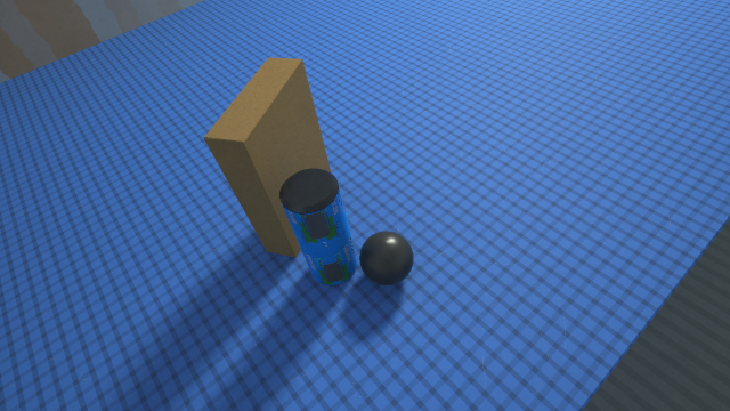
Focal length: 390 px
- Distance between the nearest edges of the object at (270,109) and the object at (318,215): 21 mm
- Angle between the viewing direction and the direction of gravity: 40°
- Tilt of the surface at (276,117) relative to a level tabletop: 90°
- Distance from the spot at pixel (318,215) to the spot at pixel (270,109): 108 mm
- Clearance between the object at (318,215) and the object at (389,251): 7 mm
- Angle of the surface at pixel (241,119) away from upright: 90°
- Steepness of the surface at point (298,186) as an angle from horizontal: 0°
